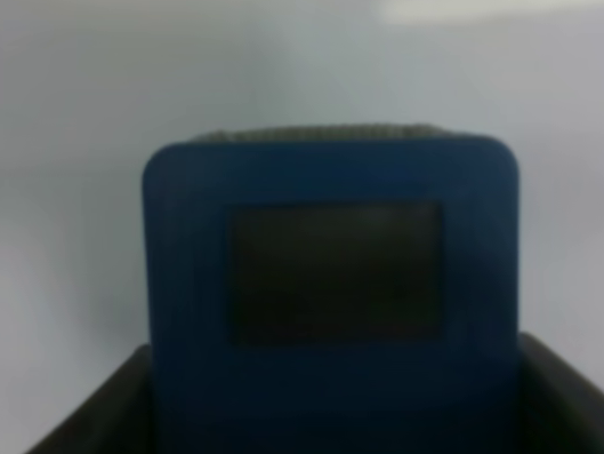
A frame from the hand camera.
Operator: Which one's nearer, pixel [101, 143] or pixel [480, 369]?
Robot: pixel [480, 369]
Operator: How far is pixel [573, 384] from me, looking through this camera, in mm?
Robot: ~93 millimeters
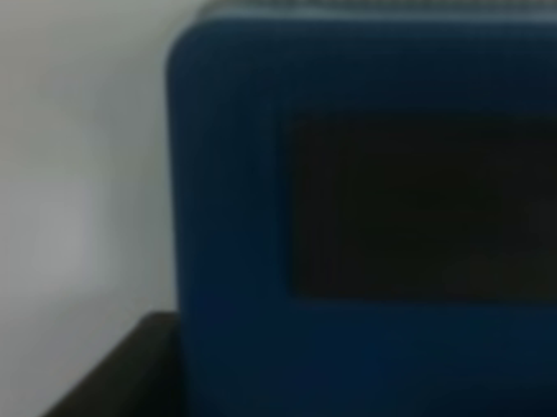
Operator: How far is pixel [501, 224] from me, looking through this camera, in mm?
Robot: ~98 millimeters
